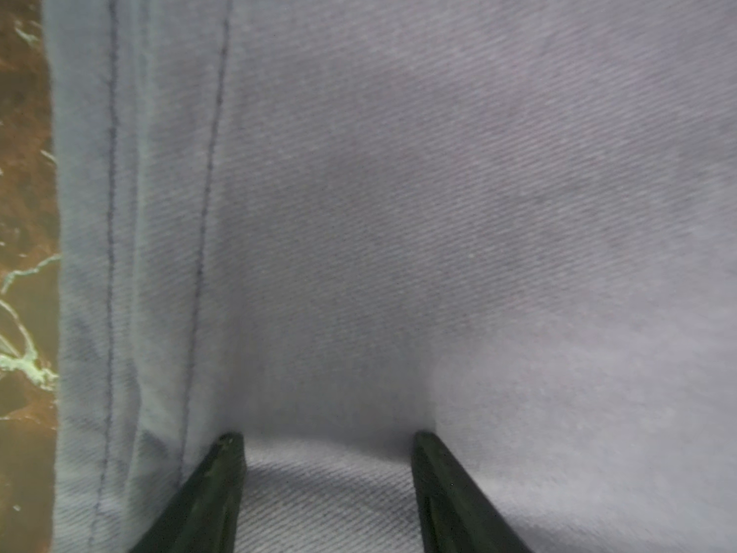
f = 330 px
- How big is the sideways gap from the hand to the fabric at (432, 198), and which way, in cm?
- 2.8 cm to the right.
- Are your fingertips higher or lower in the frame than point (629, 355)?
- Lower.
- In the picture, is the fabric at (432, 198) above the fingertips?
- Yes.
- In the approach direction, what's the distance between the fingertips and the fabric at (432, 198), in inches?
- 0.9 in.
